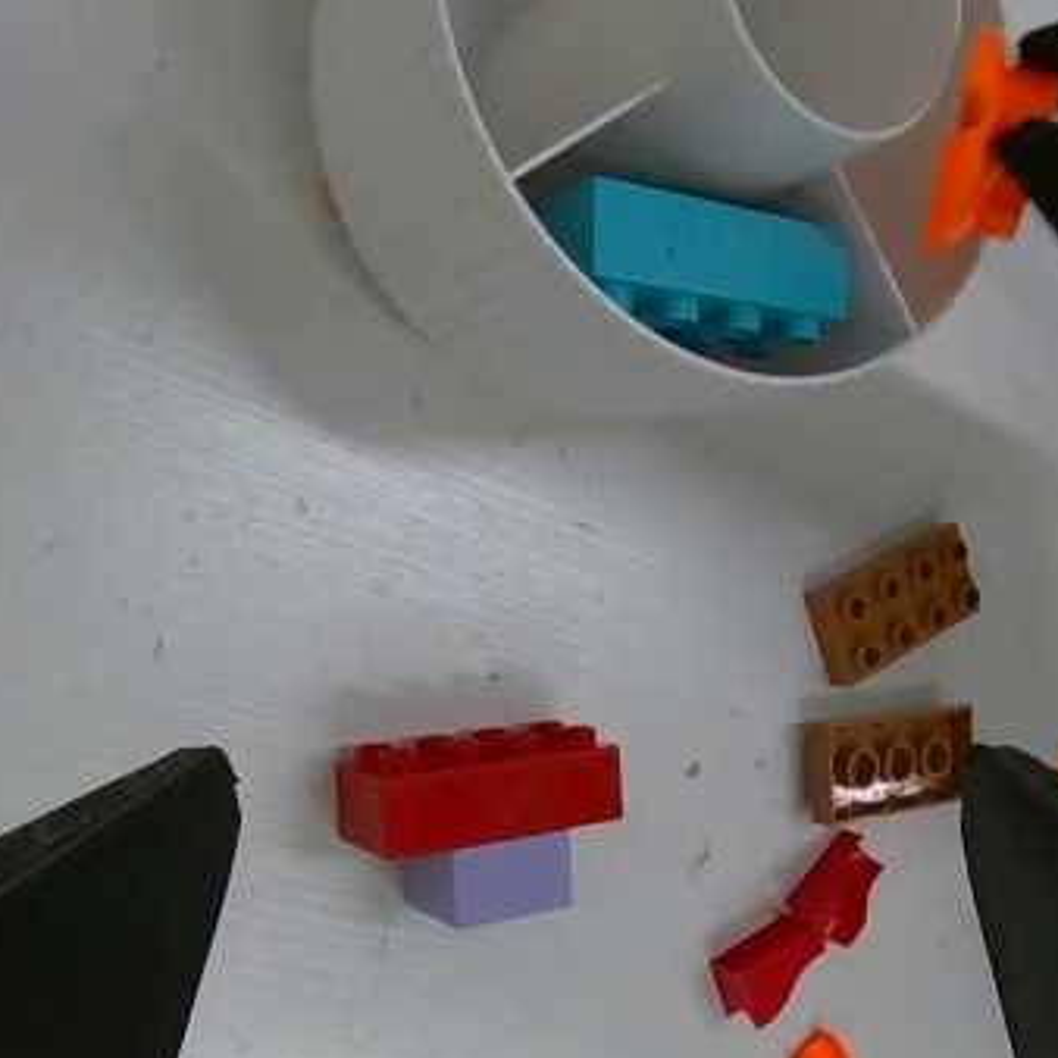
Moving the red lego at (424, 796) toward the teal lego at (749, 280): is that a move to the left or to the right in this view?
Right
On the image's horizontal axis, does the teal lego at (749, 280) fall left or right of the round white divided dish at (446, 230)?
Right
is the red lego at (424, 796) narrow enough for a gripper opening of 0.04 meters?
Yes
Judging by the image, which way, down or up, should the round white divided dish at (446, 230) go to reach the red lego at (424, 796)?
Down
